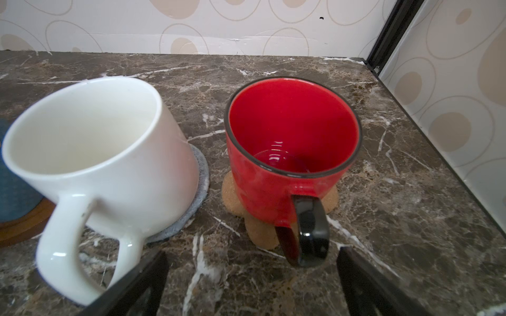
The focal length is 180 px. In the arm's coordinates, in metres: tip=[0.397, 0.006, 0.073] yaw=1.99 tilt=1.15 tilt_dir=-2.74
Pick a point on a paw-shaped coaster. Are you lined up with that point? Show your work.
Paw-shaped coaster: at (260, 230)
Spot straight below the gripper: (249, 275)
Offset right in the image ≈ 0.010 m
Offset up in the image ≈ 0.032 m
Image right, in the arm's axes = (cos(yaw), sin(yaw)) = (cos(1.99), sin(1.99)) = (-0.407, 0.913)
Image up, in the arm's axes = (-sin(yaw), cos(yaw)) = (-0.913, -0.407)
Move = offset right · image right + offset up · image up = 0.010 · (-0.407, 0.913) + 0.032 · (-0.913, -0.407) = (-0.033, -0.004) m
New position = tip + move = (0.397, 0.006) + (-0.033, -0.004) = (0.364, 0.002) m
Distance to move = √((-0.033)² + (-0.004)²) = 0.033 m
Lined up (within 0.02 m)? 0.033 ≥ 0.02, so no
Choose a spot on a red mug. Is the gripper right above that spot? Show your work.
Red mug: at (290, 153)
Spot straight below the gripper: (249, 275)
Offset right in the image ≈ 0.042 m
Offset up in the image ≈ 0.099 m
Image right, in the arm's axes = (cos(yaw), sin(yaw)) = (cos(1.99), sin(1.99)) = (-0.407, 0.913)
Image up, in the arm's axes = (-sin(yaw), cos(yaw)) = (-0.913, -0.407)
Move = offset right · image right + offset up · image up = 0.042 · (-0.407, 0.913) + 0.099 · (-0.913, -0.407) = (-0.107, -0.002) m
New position = tip + move = (0.397, 0.006) + (-0.107, -0.002) = (0.290, 0.004) m
Distance to move = √((-0.107)² + (-0.002)²) = 0.107 m
Lined up (within 0.02 m)? 0.107 ≥ 0.02, so no
